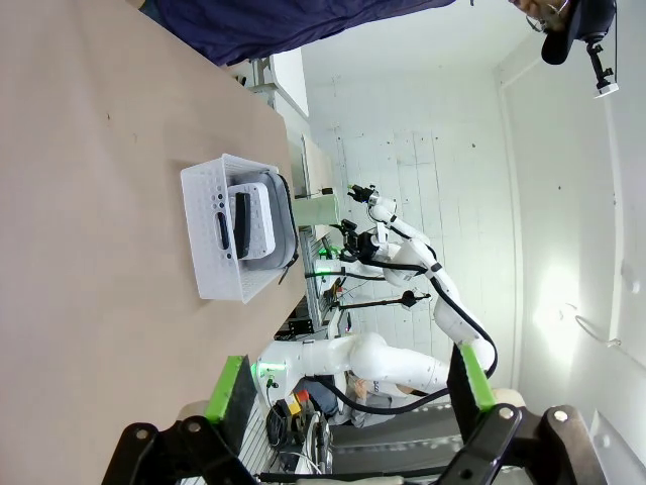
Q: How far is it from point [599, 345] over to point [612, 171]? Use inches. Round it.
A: 50 inches
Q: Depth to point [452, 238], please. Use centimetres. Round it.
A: 394 centimetres
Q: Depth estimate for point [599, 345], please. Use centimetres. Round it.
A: 219 centimetres
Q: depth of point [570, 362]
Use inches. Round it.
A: 104 inches
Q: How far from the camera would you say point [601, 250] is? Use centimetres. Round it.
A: 213 centimetres
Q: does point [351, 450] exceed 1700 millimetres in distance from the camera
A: yep
